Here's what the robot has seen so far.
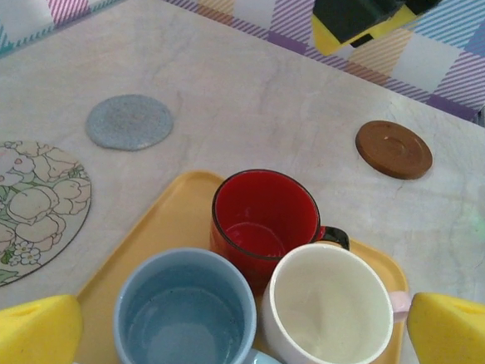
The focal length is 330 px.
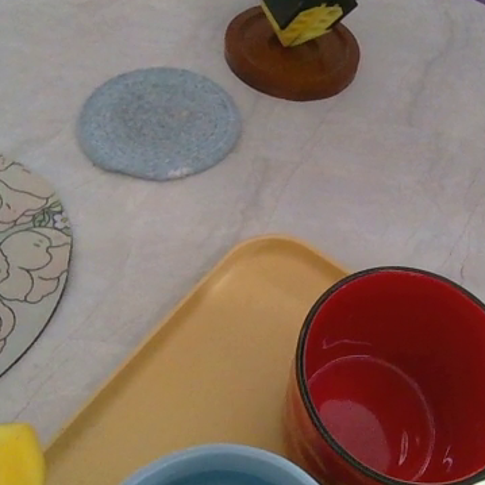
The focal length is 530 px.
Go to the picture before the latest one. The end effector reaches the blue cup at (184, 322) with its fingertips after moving 1.9 in to the left, 5.9 in down and 5.2 in forward.
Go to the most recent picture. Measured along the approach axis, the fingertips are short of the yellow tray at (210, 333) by 6.6 in.
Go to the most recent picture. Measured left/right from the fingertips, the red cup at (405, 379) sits 2.1 in to the right.
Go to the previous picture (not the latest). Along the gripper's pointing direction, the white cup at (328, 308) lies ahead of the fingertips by 5.2 in.
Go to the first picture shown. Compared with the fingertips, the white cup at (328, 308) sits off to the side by 2.8 in to the right.
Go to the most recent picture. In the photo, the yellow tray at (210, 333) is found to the left of the gripper.
